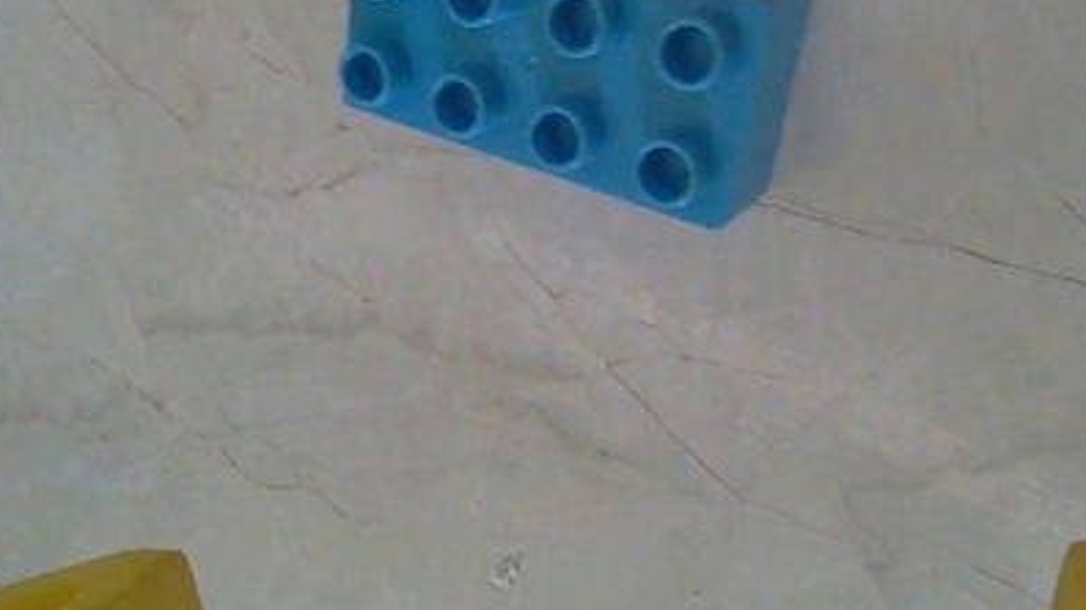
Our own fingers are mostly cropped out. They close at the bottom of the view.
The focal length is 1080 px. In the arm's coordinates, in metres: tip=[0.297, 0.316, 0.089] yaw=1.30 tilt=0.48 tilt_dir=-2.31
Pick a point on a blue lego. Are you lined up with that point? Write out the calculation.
Blue lego: at (575, 61)
Spot straight below the gripper: (836, 316)
Offset right in the picture ≈ -0.031 m
Offset up in the picture ≈ 0.038 m
Picture right, in the arm's axes = (cos(yaw), sin(yaw)) = (cos(1.30), sin(1.30)) = (0.267, 0.964)
Picture up, in the arm's axes = (-sin(yaw), cos(yaw)) = (-0.964, 0.267)
Move = offset right · picture right + offset up · picture up = -0.031 · (0.267, 0.964) + 0.038 · (-0.964, 0.267) = (-0.045, -0.020) m
Target = tip + move = (0.297, 0.316) + (-0.045, -0.020) = (0.252, 0.296) m
Length of the move = √((-0.045)² + (-0.020)²) = 0.049 m
Lined up (within 0.02 m)? 0.049 ≥ 0.02, so no
